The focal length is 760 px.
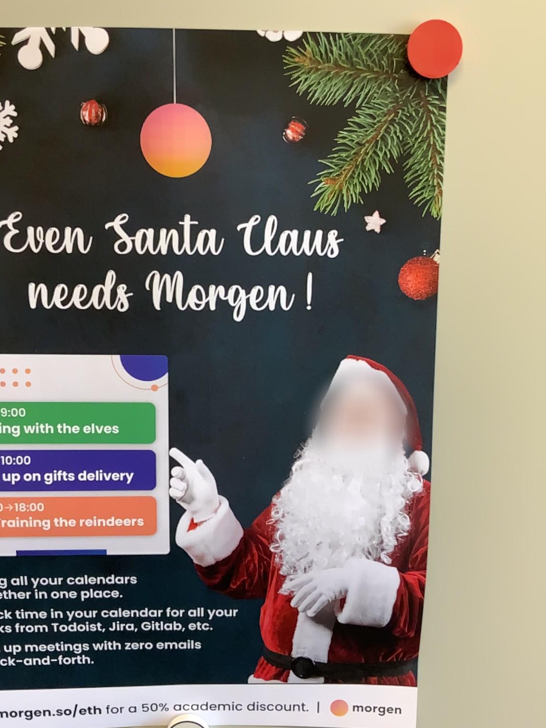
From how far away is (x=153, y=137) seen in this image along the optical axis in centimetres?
41

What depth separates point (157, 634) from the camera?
0.48 metres

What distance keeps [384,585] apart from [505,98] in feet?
0.96

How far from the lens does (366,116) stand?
0.42 metres

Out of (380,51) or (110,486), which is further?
(110,486)

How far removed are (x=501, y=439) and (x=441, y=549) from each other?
0.26ft

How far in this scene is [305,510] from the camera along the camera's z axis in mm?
455

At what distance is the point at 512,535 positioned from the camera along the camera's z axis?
1.56ft

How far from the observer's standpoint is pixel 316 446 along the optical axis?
1.47ft

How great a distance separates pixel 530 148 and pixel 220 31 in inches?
7.2

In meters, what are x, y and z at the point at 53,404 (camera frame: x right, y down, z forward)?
(-0.13, 0.02, 0.43)

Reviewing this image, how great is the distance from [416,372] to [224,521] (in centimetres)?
14

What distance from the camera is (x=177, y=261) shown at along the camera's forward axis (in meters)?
0.42

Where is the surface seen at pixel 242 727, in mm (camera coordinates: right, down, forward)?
(-20, 235, 498)

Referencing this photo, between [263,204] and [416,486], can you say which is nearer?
[263,204]

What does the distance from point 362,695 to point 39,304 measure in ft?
1.04

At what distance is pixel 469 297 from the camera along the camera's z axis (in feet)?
1.45

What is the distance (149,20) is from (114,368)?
0.62ft

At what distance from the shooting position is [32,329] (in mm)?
428

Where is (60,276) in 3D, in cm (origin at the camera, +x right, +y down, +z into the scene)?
(-12, -5, 42)

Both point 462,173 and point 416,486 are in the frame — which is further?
point 416,486
